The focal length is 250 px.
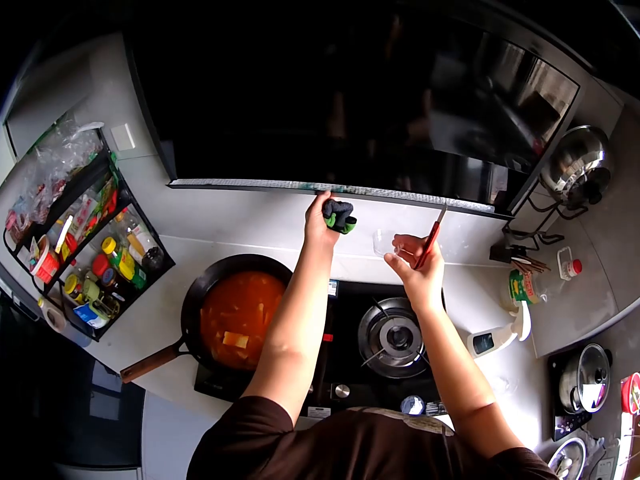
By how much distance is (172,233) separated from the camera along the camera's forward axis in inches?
35.05

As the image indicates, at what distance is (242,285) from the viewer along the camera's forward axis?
0.649 meters

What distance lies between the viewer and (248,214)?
0.837 m

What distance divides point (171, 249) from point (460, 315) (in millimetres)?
1147

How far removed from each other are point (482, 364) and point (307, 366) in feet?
1.978

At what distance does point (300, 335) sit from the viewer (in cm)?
36.0

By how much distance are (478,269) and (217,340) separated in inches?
33.97

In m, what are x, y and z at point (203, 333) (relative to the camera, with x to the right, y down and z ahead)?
(-0.310, 0.239, 0.554)

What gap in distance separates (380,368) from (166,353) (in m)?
0.561

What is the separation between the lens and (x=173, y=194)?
81.0cm

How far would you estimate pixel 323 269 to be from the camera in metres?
0.443

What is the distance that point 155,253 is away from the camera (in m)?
0.774

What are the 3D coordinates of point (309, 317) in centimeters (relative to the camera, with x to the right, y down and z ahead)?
(-1.9, 12.5, 38.3)

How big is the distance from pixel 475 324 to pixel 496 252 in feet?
0.883

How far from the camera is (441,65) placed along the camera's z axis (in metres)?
1.508

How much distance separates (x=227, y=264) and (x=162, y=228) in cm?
47.9

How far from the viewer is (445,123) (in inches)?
52.01

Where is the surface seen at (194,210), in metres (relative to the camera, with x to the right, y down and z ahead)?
(-0.479, -0.112, 0.842)
